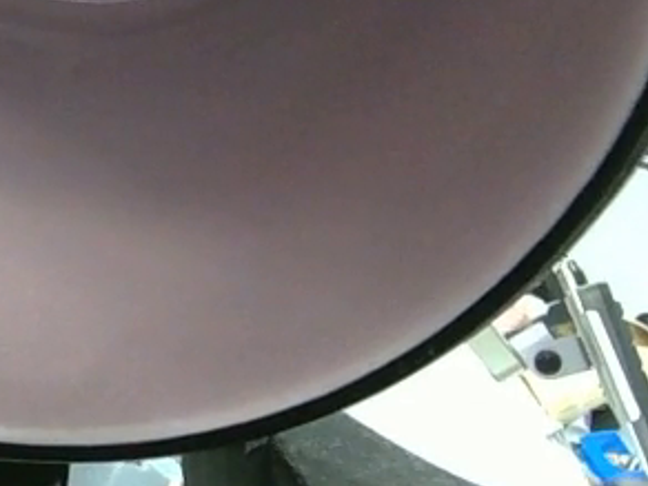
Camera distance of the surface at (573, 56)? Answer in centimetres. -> 8.3 centimetres
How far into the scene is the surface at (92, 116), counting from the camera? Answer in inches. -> 4.5 inches
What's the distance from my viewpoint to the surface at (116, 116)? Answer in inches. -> 4.5 inches
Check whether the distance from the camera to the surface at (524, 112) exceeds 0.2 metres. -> No
